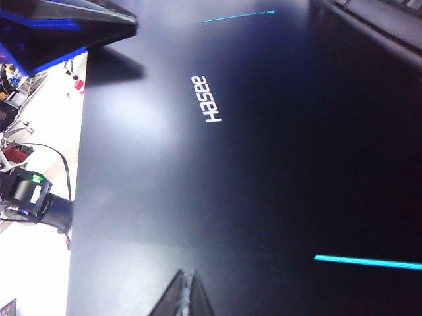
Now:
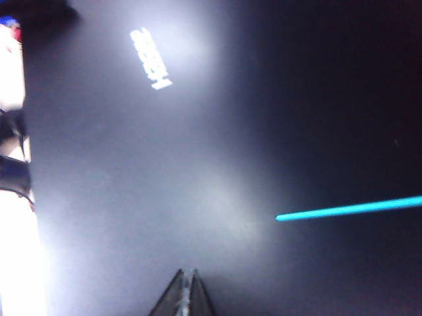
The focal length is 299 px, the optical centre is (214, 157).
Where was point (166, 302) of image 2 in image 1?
on the gripper
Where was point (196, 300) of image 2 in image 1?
on the gripper
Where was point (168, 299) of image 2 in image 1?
on the gripper
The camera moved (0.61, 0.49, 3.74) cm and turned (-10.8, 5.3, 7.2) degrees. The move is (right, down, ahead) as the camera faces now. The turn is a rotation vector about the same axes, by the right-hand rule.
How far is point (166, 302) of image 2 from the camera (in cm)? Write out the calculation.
Same point in image 1: it moves with the camera, so can't triangulate
Depth ≈ 8.1 cm
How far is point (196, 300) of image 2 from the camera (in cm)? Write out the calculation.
Same point in image 1: it moves with the camera, so can't triangulate
Depth ≈ 8.1 cm
